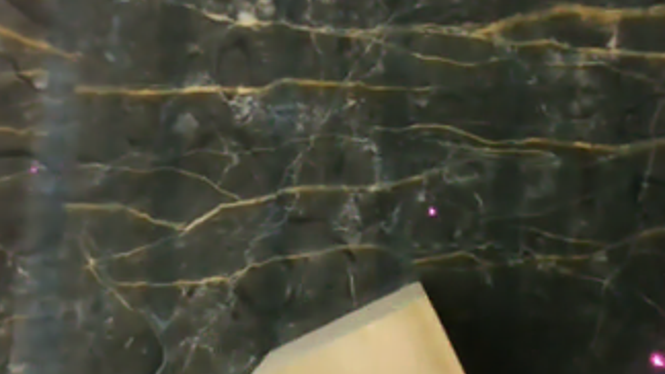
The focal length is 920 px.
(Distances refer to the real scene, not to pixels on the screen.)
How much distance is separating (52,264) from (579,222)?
0.181 metres

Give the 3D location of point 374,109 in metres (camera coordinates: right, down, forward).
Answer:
(0.014, -0.026, 0.318)

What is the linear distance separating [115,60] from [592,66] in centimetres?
16.4

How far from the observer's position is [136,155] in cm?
32.1

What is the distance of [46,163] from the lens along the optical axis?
1.058 ft

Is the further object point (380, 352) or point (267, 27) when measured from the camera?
point (267, 27)

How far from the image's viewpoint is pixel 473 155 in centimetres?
31.6

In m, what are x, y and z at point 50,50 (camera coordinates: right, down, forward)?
(-0.098, -0.047, 0.324)

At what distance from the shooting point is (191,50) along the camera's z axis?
0.321m

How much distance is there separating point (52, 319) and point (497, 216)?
15.7cm

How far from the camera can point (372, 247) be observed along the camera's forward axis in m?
0.317

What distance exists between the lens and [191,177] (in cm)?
32.0

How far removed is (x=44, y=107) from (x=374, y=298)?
0.132m

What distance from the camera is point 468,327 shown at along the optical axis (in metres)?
0.314

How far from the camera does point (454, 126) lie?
1.038ft

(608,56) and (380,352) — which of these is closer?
(380,352)

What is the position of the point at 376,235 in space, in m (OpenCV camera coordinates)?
(0.015, 0.016, 0.317)

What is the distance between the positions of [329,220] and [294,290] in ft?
0.088

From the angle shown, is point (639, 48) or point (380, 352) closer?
point (380, 352)

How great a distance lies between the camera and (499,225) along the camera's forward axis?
0.315 meters

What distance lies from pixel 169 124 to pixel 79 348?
0.083 metres
